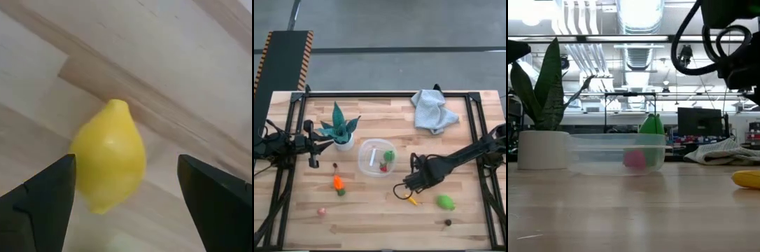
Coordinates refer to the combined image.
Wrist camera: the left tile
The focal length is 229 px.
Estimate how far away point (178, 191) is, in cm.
17.8
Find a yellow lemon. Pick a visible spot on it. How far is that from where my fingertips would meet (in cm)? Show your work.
Where the fingertips would meet: at (133, 164), depth ~ 10.9 cm
Yellow lemon: at (107, 155), depth ~ 12.9 cm
Forward = object depth - fingertip depth = 12.9 - 10.9 = 2.0 cm
Right of the fingertips ~ -1.3 cm
Down from the fingertips ~ -0.2 cm
Total distance = sqrt(forward**2 + right**2 + down**2) = sqrt(2.0**2 + (-1.3)**2 + (-0.2)**2) = 2.4 cm
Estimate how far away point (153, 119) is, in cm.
15.4
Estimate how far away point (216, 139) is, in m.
0.17
